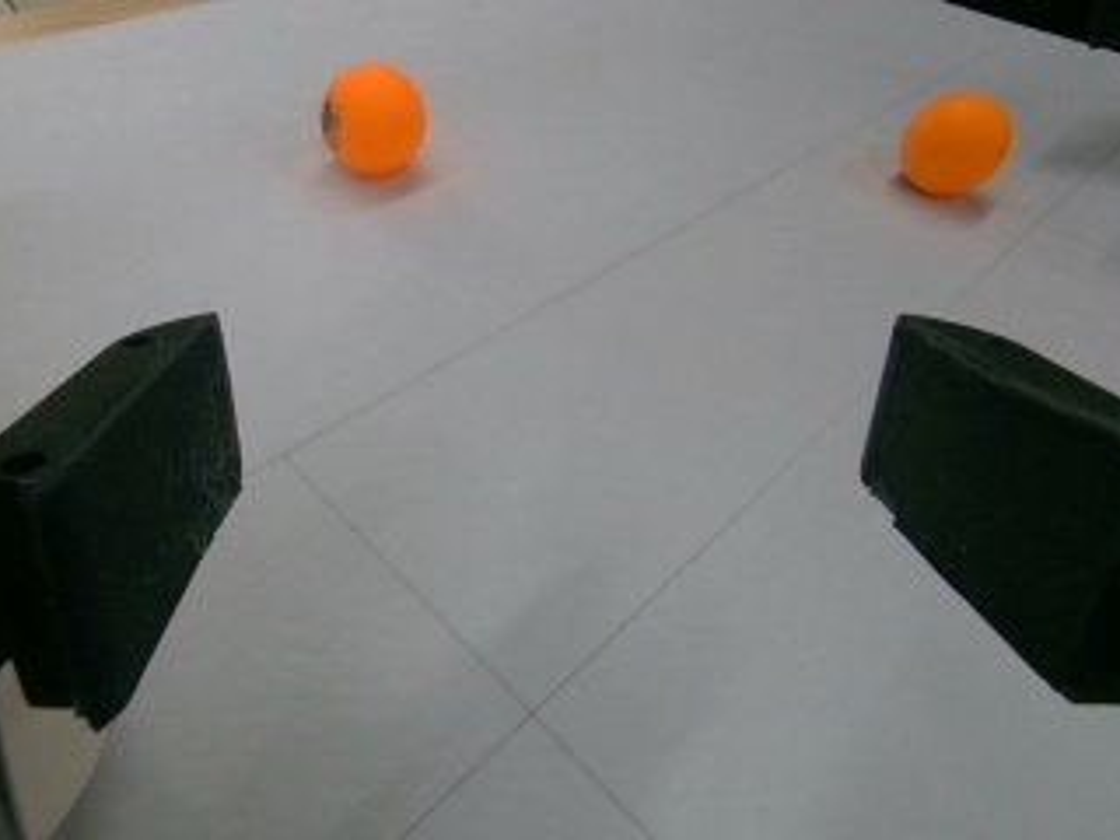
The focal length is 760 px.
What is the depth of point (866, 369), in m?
0.242
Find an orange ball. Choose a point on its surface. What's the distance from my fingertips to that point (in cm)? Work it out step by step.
Where the fingertips would meet: pixel (536, 387), depth ≈ 10.8 cm
Orange ball: pixel (960, 134), depth ≈ 29.9 cm
Forward = object depth − fingertip depth = 29.9 − 10.8 = 19.1 cm
Right of the fingertips ≈ 17.7 cm
Down from the fingertips ≈ -10.9 cm
Total distance = √(forward² + right² + down²) = √(19.1² + 17.7² + (-10.9)²) = 28.2 cm
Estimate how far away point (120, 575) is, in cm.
7.2
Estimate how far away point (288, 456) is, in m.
0.197
